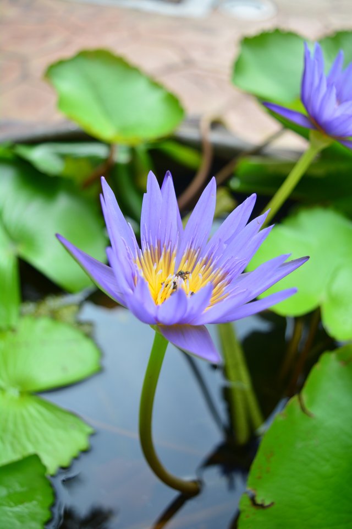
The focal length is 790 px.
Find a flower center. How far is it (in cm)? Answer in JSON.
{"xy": [181, 275], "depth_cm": 37.1}
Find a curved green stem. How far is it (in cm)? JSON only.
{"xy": [147, 420], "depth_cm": 38.8}
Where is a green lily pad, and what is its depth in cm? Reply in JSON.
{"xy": [114, 98], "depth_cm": 64.8}
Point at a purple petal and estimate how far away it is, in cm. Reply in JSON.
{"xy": [251, 287], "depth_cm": 34.0}
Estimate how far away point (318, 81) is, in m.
0.432
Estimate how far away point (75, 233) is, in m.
0.582
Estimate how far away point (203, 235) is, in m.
0.379
